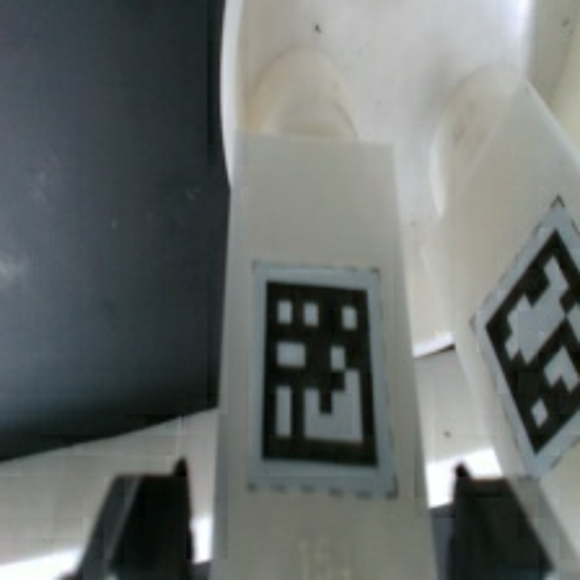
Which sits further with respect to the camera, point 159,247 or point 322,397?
point 159,247

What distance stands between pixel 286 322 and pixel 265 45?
0.191ft

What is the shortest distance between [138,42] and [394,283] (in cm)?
8.6

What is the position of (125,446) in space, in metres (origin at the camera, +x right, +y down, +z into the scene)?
(-0.076, 0.041, 0.184)

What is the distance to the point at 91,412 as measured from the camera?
0.181 metres

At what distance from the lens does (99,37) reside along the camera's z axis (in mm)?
119

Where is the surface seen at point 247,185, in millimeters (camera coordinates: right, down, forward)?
(-10, -12, 89)

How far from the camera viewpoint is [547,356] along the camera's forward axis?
90mm

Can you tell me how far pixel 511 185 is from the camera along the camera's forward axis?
0.334 feet

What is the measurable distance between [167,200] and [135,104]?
21 millimetres

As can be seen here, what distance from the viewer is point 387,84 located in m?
0.124

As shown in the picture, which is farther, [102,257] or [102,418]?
[102,418]

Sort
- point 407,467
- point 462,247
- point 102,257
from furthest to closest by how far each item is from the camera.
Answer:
point 102,257 → point 462,247 → point 407,467

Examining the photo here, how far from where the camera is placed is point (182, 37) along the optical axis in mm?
121

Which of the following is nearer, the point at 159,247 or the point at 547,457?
the point at 547,457

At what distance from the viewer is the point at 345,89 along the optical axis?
122 mm

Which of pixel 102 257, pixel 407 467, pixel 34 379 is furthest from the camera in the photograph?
pixel 34 379

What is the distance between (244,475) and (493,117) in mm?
88

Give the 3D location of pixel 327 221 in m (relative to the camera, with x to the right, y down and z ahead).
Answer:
(0.007, -0.008, 0.088)

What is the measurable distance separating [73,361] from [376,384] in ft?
0.459

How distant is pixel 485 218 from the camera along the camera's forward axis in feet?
0.343

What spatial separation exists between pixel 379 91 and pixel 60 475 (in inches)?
6.42

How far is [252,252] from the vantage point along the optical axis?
0.084m
